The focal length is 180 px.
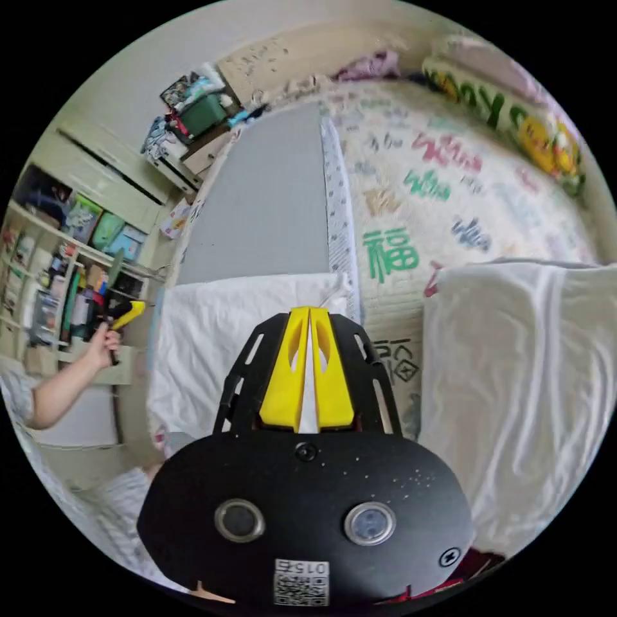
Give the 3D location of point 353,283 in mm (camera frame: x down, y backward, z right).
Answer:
(-58, -337, 81)

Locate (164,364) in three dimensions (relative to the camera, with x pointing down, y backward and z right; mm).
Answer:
(141, -402, -411)

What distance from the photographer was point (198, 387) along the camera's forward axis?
350 mm

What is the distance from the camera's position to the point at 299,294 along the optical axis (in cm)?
32.6

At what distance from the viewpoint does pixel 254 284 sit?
357mm

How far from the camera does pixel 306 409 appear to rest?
11.50 inches

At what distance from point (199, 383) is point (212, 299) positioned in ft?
0.649

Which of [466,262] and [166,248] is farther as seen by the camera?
[166,248]

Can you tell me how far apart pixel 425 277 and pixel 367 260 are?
0.119 m

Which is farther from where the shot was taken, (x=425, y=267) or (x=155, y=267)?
(x=155, y=267)

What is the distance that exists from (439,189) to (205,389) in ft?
2.353

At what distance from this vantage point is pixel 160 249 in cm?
165.5

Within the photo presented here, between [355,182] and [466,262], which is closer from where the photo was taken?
[466,262]

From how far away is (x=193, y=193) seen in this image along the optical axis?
4.819 ft

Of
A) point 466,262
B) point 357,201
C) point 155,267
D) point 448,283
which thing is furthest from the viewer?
point 155,267

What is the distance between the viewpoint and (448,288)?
0.194 m

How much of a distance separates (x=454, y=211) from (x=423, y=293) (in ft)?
0.725

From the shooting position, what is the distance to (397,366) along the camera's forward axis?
288 mm

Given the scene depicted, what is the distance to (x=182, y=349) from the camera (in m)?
0.393

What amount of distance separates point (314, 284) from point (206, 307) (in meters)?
0.273

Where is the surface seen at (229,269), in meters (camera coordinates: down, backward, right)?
(-0.113, -0.428, -0.207)

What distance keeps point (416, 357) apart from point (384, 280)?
0.154 meters

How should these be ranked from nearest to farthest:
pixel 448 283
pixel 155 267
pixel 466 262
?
pixel 448 283
pixel 466 262
pixel 155 267
